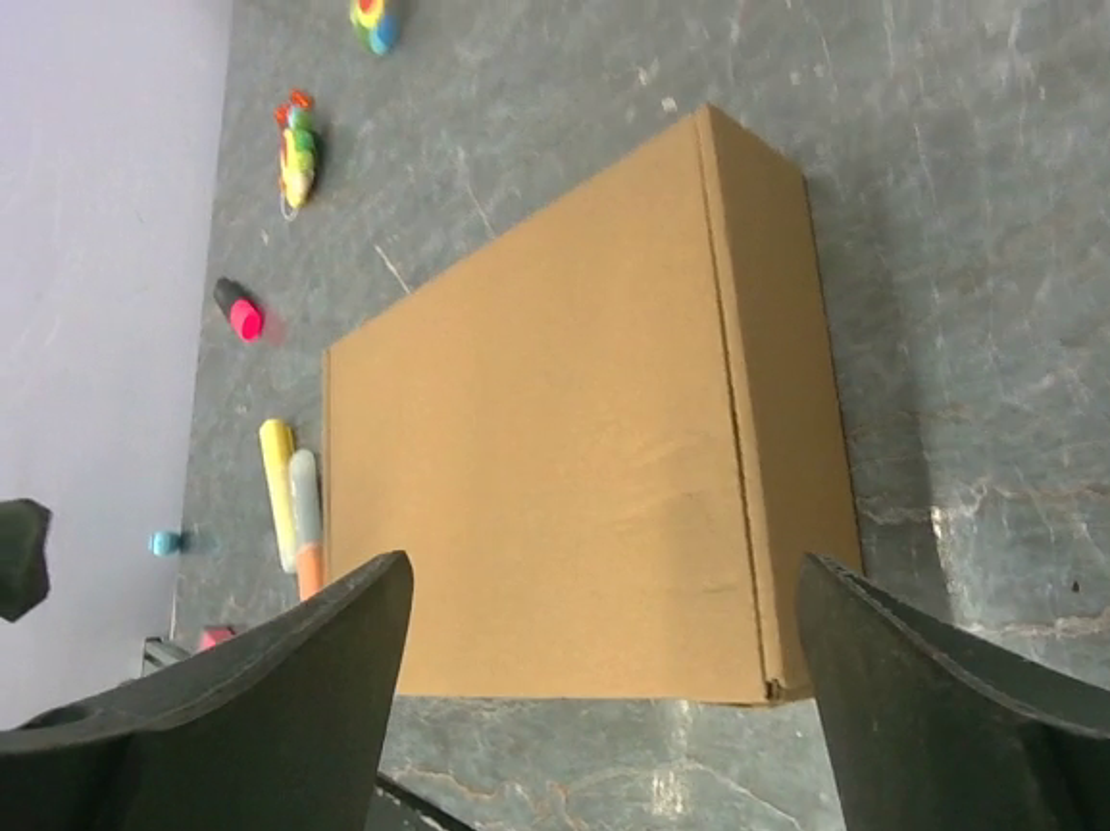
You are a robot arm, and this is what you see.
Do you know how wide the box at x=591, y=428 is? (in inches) 7.1 inches
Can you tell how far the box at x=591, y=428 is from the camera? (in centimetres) 25.9 centimetres
